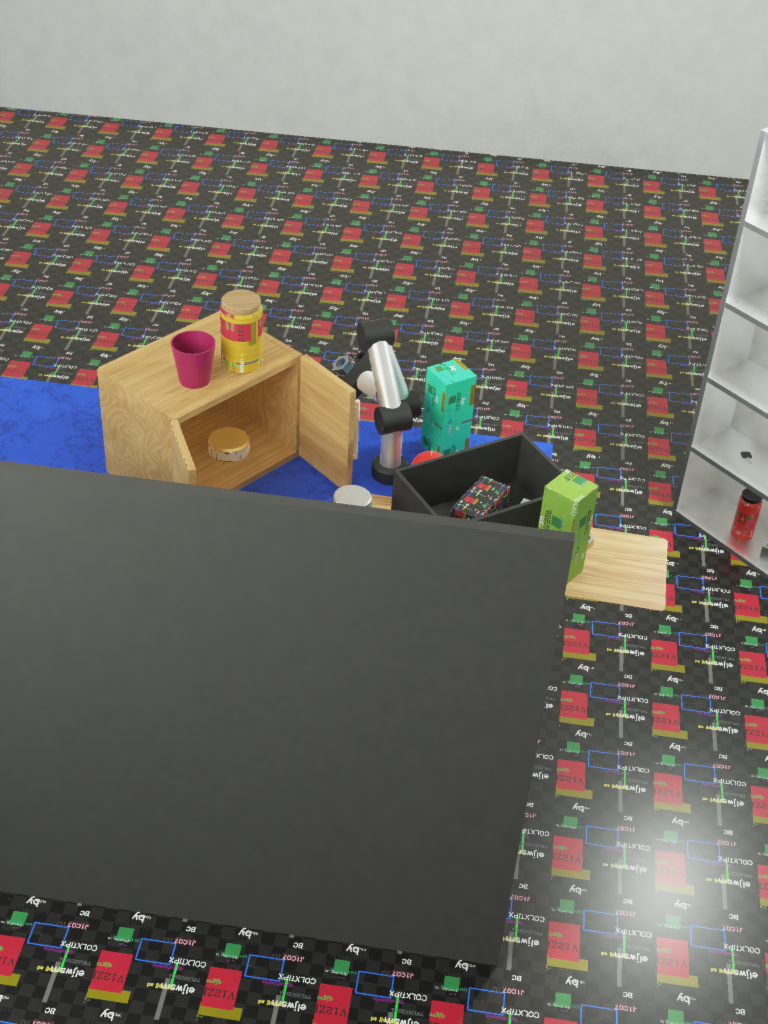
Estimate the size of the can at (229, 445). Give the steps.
Physical size ≈ 8.4 cm
Opposite edges: (208, 445), (249, 445)
Size in the image = 249 − 208 = 41 px
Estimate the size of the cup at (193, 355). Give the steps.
Physical size ≈ 11.3 cm
Opposite edges: (193, 330), (193, 388)
Size in the image = 388 − 330 = 58 px
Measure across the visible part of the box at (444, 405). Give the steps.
Physical size ≈ 10.2 cm
Opposite edges: (424, 404), (472, 408)
Size in the image = √((472 − 424)² + (408 − 404)²) = 48 px
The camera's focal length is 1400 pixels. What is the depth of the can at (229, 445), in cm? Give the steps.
Depth = focal length × physical size / size in the image = 1400 × 8.4 / 41 = 286.8 cm
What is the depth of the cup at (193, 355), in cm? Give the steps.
Depth = focal length × physical size / size in the image = 1400 × 11.3 / 58 = 272.8 cm
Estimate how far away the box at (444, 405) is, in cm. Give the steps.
Depth = focal length × physical size / size in the image = 1400 × 10.2 / 48 = 297.5 cm
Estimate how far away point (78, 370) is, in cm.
427.4
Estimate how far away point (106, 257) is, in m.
4.813
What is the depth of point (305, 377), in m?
2.792
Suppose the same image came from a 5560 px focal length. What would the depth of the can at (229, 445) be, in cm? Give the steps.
Depth = focal length × physical size / size in the image = 5560 × 8.4 / 41 = 1139.1 cm
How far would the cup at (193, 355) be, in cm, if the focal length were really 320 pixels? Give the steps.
Depth = focal length × physical size / size in the image = 320 × 11.3 / 58 = 62.3 cm
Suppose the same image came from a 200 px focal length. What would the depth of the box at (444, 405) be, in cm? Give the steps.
Depth = focal length × physical size / size in the image = 200 × 10.2 / 48 = 42.5 cm
